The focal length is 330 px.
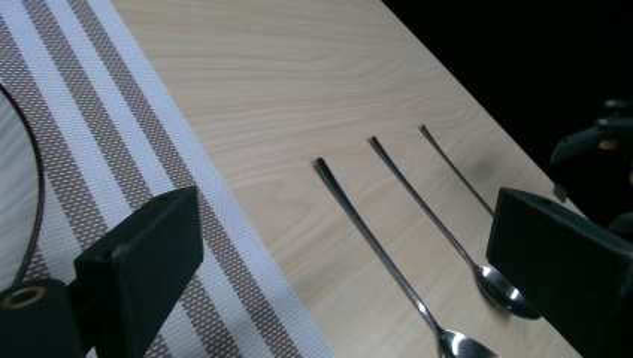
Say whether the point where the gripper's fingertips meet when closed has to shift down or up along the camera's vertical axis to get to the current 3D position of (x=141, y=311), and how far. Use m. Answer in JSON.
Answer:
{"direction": "down", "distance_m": 0.019}

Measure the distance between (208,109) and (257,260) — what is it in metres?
0.10

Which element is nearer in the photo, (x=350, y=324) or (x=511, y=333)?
(x=350, y=324)

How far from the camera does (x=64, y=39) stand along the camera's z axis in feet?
0.59

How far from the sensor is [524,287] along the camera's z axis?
8.2 centimetres

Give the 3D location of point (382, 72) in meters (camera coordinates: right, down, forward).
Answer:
(0.081, -0.131, 0.395)

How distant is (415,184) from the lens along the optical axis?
0.938ft

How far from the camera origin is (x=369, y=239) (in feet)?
0.71

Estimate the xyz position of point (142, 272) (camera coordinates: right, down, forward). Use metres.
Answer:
(-0.035, 0.018, 0.064)

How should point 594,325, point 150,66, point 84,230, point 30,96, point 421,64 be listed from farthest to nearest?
point 421,64 → point 150,66 → point 30,96 → point 84,230 → point 594,325

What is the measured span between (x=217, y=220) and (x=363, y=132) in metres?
0.17

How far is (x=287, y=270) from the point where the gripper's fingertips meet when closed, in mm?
74

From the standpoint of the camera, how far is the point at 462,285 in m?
0.24

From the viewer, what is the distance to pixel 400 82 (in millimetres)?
407

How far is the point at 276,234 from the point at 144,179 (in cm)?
7.3

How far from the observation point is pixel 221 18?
0.28 metres

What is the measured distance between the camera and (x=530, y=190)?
425 mm

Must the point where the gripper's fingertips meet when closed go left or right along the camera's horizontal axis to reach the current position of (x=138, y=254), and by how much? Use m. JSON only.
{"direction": "left", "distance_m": 0.044}

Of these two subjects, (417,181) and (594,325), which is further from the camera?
(417,181)

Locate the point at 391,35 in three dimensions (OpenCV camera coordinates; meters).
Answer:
(0.117, -0.224, 0.501)

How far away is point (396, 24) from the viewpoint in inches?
21.55

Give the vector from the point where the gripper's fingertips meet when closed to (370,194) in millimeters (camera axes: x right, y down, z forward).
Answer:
(31, 4, 130)

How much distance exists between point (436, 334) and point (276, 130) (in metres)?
0.17

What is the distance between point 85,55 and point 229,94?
0.08m

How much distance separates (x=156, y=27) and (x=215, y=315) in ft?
0.65

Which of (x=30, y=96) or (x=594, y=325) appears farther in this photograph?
(x=30, y=96)

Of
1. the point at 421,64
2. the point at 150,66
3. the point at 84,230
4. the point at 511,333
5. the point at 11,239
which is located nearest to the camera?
the point at 11,239
